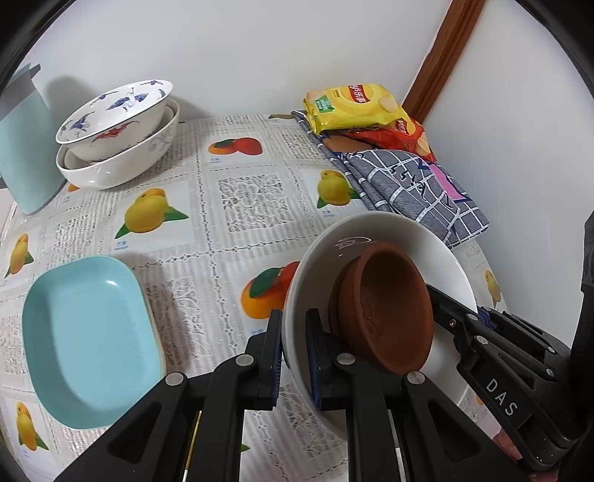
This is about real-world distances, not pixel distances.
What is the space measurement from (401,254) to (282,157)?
0.861ft

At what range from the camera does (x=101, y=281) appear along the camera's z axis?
15.8 cm

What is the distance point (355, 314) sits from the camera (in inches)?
3.47

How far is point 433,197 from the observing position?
32.8cm

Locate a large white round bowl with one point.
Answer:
(375, 237)

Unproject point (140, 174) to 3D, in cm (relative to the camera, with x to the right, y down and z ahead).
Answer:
(-19.2, -10.6, 22.6)

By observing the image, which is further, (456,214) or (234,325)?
(456,214)

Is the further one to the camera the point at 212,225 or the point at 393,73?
the point at 393,73

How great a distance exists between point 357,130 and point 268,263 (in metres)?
0.320

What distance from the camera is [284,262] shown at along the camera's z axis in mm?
235

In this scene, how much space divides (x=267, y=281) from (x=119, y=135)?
23.7cm

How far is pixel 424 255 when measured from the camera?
5.15 inches

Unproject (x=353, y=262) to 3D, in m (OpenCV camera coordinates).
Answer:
(0.029, 0.002, 0.106)

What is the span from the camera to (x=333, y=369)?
0.073 m

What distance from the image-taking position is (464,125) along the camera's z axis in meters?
0.381

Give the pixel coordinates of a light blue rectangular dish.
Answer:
(89, 341)

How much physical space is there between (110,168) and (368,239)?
267 mm

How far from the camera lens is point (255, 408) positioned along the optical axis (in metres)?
0.064

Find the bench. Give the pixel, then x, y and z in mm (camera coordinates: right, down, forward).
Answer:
[237,207], at (-65, -59, 256)

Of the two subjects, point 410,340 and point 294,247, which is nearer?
point 410,340
